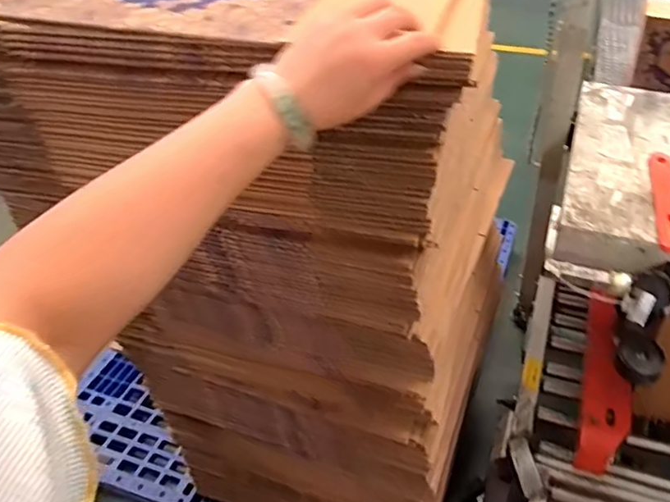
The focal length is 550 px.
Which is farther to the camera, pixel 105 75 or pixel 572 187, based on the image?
pixel 572 187

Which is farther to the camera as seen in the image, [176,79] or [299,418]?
[299,418]

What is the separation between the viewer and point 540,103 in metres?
1.104

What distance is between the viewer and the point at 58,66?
591 millimetres

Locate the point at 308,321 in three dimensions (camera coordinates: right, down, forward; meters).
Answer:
(-0.029, 0.094, 0.807)

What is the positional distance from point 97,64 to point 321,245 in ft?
0.979

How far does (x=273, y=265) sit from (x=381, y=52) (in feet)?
1.218

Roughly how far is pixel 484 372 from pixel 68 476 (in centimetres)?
178.9

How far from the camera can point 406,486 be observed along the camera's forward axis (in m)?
1.078

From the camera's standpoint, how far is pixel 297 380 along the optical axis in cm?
99.6

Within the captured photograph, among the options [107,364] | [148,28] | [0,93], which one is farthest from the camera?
[107,364]

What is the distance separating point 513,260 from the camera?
209.8cm

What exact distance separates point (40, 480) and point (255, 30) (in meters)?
0.369

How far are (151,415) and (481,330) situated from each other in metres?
0.992

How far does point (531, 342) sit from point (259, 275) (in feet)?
2.620

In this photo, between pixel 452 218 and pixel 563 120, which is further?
pixel 563 120

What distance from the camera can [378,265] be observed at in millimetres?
665

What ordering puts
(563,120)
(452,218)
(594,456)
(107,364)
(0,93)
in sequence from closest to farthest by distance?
(0,93) < (452,218) < (594,456) < (563,120) < (107,364)

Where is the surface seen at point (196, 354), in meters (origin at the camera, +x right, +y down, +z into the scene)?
(-0.221, 0.169, 1.032)

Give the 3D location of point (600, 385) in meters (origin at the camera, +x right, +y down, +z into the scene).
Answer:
(0.529, 0.268, 1.046)

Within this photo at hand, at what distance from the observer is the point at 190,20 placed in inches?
20.60

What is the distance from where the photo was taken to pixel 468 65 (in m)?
0.462

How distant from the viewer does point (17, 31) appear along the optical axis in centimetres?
57.7
